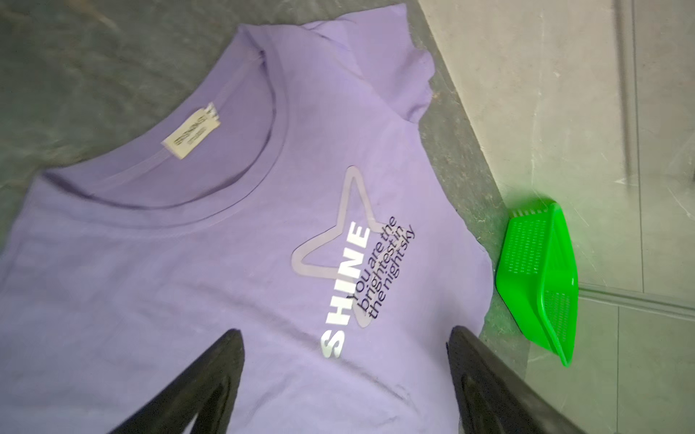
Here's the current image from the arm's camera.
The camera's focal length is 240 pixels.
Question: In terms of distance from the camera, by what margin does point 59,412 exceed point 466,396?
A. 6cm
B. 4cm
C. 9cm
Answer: A

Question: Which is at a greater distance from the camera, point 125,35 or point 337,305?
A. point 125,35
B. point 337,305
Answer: B

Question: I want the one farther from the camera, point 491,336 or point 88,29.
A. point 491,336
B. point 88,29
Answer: A

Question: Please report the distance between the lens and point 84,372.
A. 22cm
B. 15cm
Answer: B

